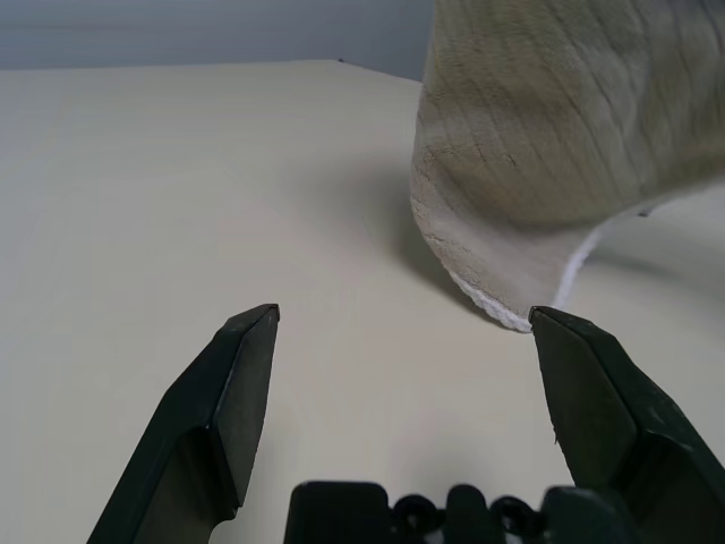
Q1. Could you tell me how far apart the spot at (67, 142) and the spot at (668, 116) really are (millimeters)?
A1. 506 millimeters

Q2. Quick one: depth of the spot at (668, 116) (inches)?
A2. 7.8 inches

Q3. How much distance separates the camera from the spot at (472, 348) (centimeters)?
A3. 22.9 centimeters

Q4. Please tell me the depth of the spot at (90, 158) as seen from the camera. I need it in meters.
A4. 0.418 meters

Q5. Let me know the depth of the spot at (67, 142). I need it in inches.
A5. 17.6 inches

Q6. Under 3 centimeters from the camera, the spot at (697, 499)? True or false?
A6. false

